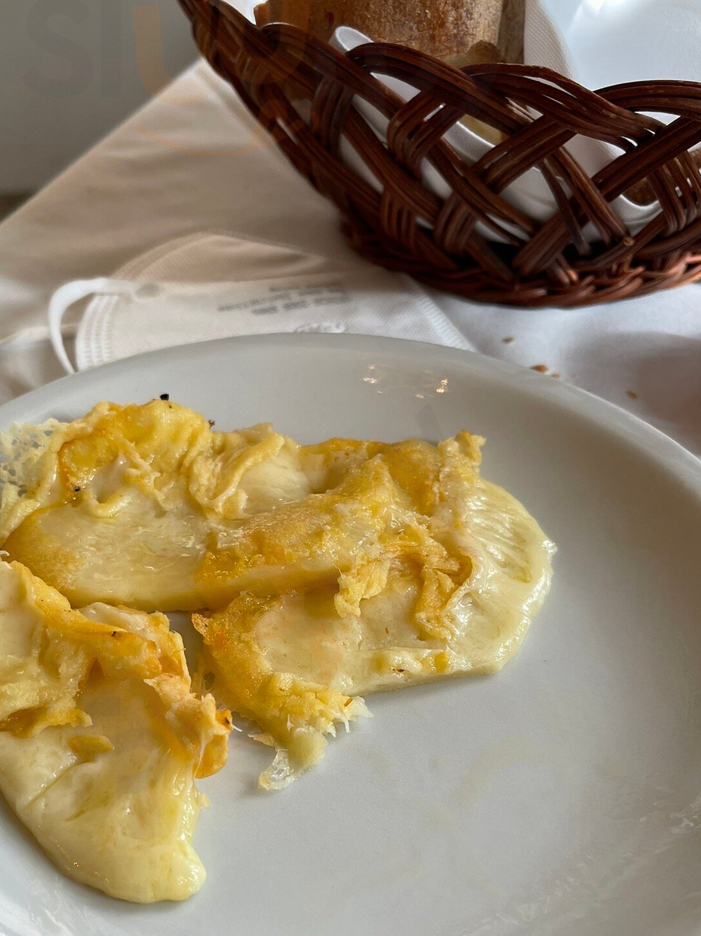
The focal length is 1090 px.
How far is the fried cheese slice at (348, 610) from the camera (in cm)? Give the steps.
Endpoints: (212, 690), (532, 517)
Real size ≈ 8.7 cm
Size in the image = sqrt((532 - 212)^2 + (690 - 517)^2) = 364 px
Distance from the camera = focal length * real size / size in the image = 1090 * 8.7 / 364 = 26.1 cm
